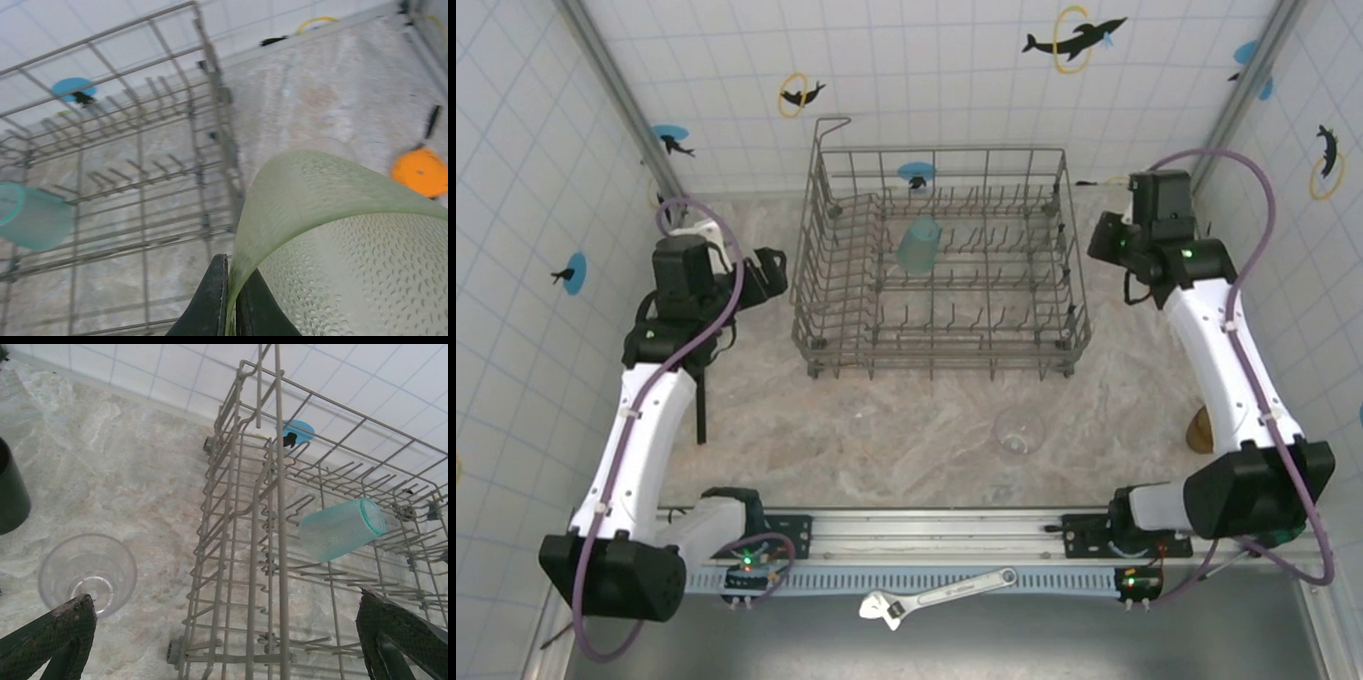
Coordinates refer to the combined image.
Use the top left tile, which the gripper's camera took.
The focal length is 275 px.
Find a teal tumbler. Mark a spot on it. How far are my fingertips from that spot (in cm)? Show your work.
Where the fingertips would meet: at (232, 268), depth ≈ 9.5 cm
Teal tumbler: at (31, 213), depth ≈ 32.4 cm
Ahead = object depth - fingertip depth = 32.4 - 9.5 = 22.9 cm
Right of the fingertips ≈ -23.5 cm
Down from the fingertips ≈ 2.0 cm
Straight-line distance = sqrt(ahead^2 + right^2 + down^2) = sqrt(22.9^2 + (-23.5)^2 + 2.0^2) = 32.9 cm
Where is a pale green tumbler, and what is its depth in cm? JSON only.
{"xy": [336, 252], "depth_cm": 11.9}
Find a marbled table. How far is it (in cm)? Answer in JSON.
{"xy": [315, 91], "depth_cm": 42.5}
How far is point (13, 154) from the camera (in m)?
0.531
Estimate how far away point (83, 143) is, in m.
0.502
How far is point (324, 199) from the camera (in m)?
0.071
